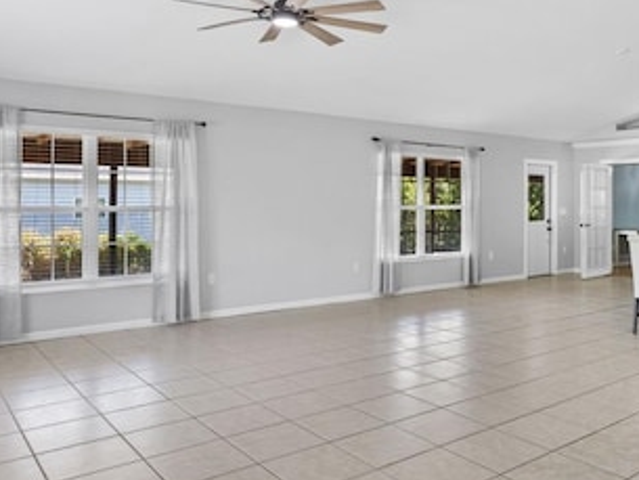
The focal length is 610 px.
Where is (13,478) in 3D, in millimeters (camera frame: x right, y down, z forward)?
(-1424, 1126, 3187)

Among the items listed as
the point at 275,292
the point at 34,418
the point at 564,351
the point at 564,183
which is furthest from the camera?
the point at 564,183

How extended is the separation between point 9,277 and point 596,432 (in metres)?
5.04

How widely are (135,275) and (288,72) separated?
8.55 feet

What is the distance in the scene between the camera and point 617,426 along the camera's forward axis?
11.0 ft

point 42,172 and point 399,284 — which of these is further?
point 399,284

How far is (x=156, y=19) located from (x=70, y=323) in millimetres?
3074

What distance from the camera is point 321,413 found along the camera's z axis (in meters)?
3.83

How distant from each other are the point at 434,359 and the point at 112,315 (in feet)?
11.0

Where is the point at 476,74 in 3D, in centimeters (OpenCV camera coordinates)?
(181, -189, 668)

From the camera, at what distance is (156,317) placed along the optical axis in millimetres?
6650

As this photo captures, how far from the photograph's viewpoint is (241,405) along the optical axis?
4.07m

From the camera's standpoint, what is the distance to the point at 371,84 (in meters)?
6.75

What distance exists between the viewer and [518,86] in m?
7.23

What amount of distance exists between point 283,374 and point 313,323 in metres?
1.87

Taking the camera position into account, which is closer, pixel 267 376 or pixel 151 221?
pixel 267 376

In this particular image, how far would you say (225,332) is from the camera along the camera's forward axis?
6.29 m

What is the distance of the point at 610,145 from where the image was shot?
9.72 m

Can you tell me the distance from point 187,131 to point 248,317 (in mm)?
2143

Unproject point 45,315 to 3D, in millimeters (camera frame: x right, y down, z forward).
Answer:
(-2520, 690, 6162)

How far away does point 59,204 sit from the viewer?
6.21m

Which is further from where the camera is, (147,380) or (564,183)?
(564,183)

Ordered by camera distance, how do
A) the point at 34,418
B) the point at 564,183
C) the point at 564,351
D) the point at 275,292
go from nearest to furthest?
the point at 34,418
the point at 564,351
the point at 275,292
the point at 564,183
